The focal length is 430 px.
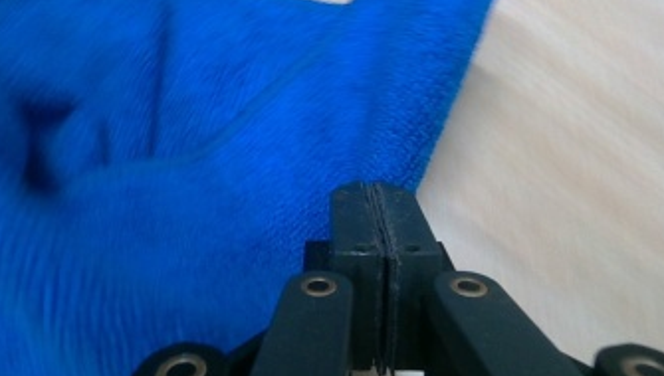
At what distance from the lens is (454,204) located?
127 millimetres

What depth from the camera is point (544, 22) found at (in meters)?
0.157

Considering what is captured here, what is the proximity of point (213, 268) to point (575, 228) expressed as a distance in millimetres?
101

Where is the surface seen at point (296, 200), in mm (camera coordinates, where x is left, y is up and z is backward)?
(9, -3, -111)

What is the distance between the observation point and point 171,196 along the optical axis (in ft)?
0.368

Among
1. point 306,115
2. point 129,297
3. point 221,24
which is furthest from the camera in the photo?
point 221,24

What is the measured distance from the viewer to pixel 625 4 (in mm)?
160

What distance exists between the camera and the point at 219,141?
0.125 metres

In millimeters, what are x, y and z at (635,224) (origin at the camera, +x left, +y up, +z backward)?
(-87, -11, -123)

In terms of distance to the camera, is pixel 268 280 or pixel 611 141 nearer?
pixel 268 280

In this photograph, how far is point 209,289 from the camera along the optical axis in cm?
9.8

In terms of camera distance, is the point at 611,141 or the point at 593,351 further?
the point at 611,141

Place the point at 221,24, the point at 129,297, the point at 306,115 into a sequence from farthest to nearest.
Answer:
the point at 221,24
the point at 306,115
the point at 129,297

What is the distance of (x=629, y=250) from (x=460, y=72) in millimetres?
69

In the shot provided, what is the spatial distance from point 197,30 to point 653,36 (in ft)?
0.536

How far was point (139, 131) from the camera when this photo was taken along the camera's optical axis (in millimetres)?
129

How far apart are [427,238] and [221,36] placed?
0.113 meters

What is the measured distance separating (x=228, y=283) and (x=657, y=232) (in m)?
0.119

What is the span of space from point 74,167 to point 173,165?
2.9 cm

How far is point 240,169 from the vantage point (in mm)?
118

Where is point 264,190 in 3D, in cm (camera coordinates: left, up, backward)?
(1.8, -0.1, -11.3)

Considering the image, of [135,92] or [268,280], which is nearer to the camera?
[268,280]

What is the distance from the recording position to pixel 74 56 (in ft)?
0.492
